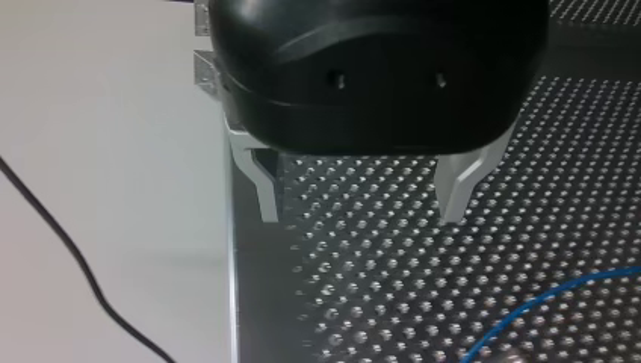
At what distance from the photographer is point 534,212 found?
46.3 centimetres

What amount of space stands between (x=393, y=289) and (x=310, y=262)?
7.3cm

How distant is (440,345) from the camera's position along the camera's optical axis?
36.5 cm

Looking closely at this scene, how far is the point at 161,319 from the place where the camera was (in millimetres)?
351

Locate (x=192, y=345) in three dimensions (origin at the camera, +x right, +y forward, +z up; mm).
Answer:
(-100, 346, -112)

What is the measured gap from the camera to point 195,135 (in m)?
0.45

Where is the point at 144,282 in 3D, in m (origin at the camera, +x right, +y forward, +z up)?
(-0.143, 0.363, -0.068)

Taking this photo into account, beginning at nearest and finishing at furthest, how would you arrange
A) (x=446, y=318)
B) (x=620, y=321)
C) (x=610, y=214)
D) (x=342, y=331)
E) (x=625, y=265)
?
(x=342, y=331), (x=446, y=318), (x=620, y=321), (x=625, y=265), (x=610, y=214)

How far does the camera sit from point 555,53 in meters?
0.64

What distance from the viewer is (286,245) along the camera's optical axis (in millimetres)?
385

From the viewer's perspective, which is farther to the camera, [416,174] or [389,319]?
[416,174]

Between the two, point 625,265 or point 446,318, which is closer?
point 446,318

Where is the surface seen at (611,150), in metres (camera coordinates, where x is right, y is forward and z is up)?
(0.338, 0.545, 0.054)

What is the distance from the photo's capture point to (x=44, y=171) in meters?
0.40

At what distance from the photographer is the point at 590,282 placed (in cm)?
42.9

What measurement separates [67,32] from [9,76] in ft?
0.28

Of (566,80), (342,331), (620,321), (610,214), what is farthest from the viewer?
(566,80)

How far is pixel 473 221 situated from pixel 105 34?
1.464 feet

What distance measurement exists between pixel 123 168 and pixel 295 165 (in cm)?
15.4

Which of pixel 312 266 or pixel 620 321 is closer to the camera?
pixel 312 266

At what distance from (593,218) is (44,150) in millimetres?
533

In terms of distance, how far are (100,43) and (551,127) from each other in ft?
1.71

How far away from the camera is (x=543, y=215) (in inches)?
18.24
